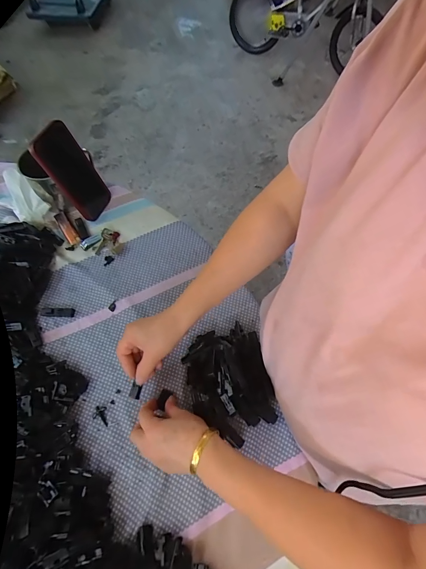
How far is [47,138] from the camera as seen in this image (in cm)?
47.4

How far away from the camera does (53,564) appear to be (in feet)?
1.083

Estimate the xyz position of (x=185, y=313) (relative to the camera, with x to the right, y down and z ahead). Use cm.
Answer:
(-3.5, 3.7, 39.4)

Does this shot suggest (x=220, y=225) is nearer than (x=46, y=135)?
No

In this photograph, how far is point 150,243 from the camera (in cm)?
56.8

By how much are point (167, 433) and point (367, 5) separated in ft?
8.158

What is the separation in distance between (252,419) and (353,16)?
275.2 cm

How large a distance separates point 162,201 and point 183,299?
1.378 meters

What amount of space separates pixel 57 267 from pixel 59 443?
11.23 inches

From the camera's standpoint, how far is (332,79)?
224.9 centimetres

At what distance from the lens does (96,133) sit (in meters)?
2.057

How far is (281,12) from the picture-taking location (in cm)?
216.4

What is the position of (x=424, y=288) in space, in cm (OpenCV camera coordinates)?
(12.1, 0.2, 17.5)

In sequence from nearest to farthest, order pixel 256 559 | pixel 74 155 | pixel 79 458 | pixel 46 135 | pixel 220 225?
pixel 256 559 → pixel 79 458 → pixel 46 135 → pixel 74 155 → pixel 220 225

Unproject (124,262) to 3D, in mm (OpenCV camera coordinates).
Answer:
(-157, -39, 544)

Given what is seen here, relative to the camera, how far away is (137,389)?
1.389ft

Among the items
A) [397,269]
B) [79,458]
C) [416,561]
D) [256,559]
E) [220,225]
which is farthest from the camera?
[220,225]

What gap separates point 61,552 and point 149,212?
1.682 feet

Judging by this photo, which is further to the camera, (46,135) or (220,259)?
(46,135)

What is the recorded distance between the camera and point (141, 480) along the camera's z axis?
39.9cm

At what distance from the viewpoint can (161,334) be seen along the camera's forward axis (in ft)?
1.291

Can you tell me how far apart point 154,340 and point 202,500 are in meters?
0.212

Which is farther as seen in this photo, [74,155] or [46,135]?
[74,155]
